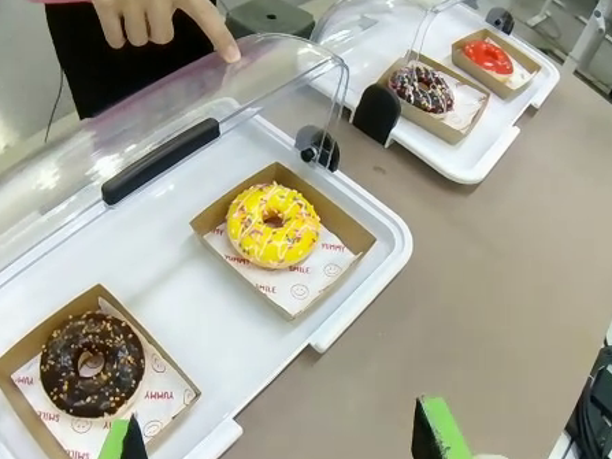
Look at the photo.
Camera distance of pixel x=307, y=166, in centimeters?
56.4

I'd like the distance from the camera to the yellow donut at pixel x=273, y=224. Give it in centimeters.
50.5

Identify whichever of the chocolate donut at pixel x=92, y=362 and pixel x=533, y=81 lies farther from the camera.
pixel x=533, y=81

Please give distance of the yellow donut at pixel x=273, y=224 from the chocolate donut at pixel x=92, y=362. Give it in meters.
0.224

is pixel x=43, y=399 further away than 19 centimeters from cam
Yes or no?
Yes

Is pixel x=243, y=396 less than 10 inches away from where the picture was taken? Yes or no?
No

